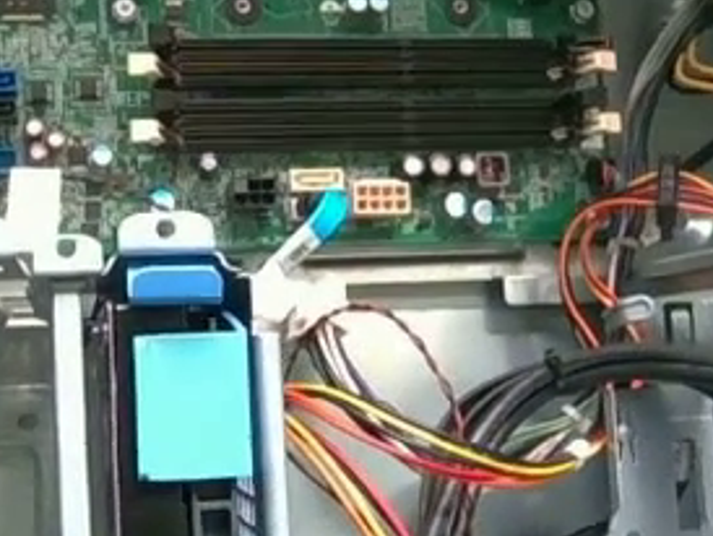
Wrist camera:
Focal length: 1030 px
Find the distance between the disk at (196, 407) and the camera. approximately 18.2 centimetres
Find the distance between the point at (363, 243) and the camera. approximately 34.4 centimetres
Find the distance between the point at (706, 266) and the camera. approximately 31.4 centimetres
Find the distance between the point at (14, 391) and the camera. approximately 31.8 centimetres
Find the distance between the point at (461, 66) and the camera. approximately 35.0 centimetres
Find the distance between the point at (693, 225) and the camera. approximately 33.7 centimetres
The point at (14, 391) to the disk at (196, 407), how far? approximately 15.9 centimetres
